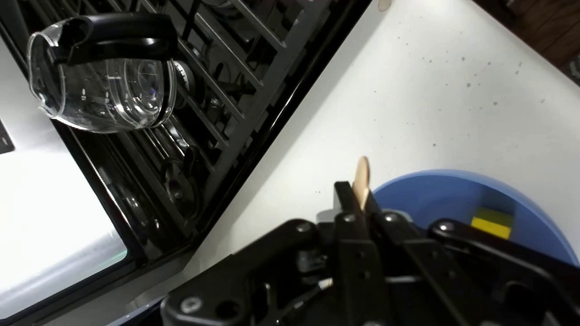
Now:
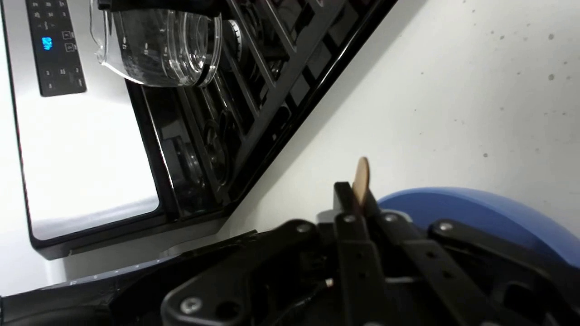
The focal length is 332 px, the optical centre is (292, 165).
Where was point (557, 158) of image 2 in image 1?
[482, 139]
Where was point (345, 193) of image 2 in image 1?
on the gripper
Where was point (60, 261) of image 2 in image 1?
out of view
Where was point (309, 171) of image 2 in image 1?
[283, 186]
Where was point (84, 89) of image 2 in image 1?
[12, 148]
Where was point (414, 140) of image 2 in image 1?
[377, 143]
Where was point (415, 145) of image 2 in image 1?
[378, 147]
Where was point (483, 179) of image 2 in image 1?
[435, 163]
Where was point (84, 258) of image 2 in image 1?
out of view
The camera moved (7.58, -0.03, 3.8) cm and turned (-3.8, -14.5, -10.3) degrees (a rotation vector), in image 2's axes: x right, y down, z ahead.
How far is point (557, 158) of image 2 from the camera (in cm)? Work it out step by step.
In image 1: (482, 139)
Lens distortion: small
With the camera's turn undone = (482, 139) rotated by (3.8, 14.5, 10.3) degrees = (621, 159)
Parallax in x = 621 - 557 = 64 px
Pixels from centre = 621 - 292 = 329 px
Depth = (focal length * move right - pixels from centre * move ahead) / parallax = (332 * 7.58 - 329 * 3.8) / 64 = (2516.56 - 1250.2) / 64 = 1266.36 / 64 = 19.8 cm
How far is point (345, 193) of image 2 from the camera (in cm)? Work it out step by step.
In image 1: it moves with the camera, so can't triangulate
Depth by eye: about 15.4 cm
